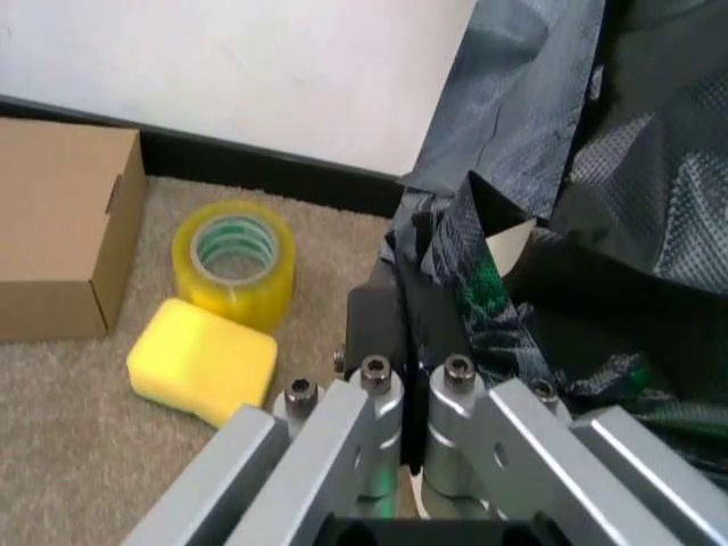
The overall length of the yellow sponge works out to 11 centimetres.
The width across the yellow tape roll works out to 12 centimetres.
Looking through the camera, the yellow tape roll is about 41 centimetres away.
